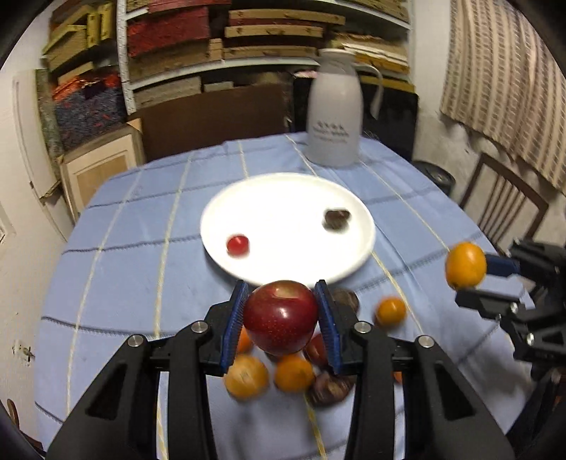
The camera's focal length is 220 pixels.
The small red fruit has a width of 30 mm.
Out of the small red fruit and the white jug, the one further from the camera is the white jug.
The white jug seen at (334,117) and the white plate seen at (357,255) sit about 330 mm from each other.
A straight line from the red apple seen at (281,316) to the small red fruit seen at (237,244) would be 197 mm long.
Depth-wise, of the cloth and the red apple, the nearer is the red apple.
